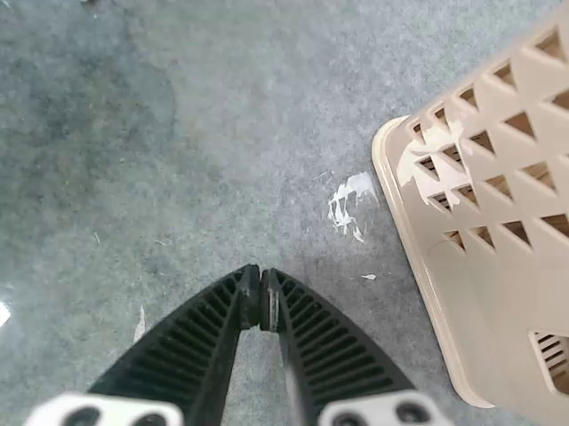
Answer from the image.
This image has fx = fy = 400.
Is the grey tabletop at x=178, y=134 less than 42 centimetres out from the lens? Reply YES or NO. YES
Q: distance between the grey tabletop at x=178, y=134 and point x=518, y=333? Point x=518, y=333 lies at a distance from the grey tabletop at x=178, y=134 of about 15.4 centimetres.
Which is the more faraway one, point x=212, y=96 or point x=518, y=333? Between point x=212, y=96 and point x=518, y=333, the greater distance from the camera belongs to point x=212, y=96.
How far away does the tan basket at x=480, y=267 sit from the point where this was shot? In camera coordinates, the tan basket at x=480, y=267 has a depth of 15.0 centimetres.
What's the depth to point x=444, y=235? The z-distance from the camera to point x=444, y=235 is 16.4 centimetres.
